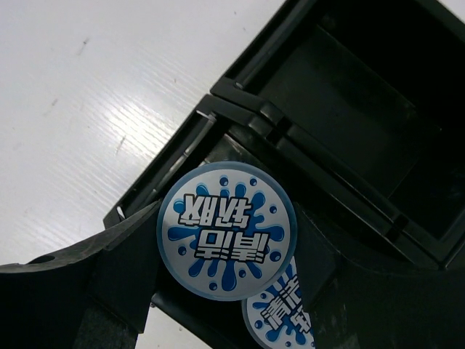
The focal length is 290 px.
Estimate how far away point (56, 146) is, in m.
0.231
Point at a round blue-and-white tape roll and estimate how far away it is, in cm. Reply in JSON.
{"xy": [227, 225], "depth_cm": 12.7}
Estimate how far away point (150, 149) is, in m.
0.234
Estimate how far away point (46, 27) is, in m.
0.231
